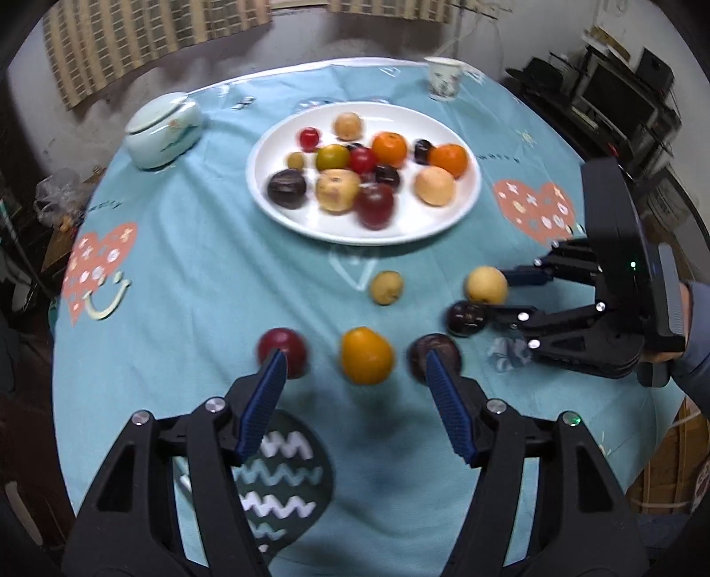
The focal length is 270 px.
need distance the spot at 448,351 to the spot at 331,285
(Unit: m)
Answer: 0.109
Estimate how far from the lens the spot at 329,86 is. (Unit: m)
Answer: 0.410
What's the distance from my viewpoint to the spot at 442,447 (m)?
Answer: 0.170
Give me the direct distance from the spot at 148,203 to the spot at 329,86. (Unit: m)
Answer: 0.368
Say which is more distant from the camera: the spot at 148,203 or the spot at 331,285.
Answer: spot at 148,203
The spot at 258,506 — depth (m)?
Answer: 0.140
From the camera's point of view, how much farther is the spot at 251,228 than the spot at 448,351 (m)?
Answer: 0.060
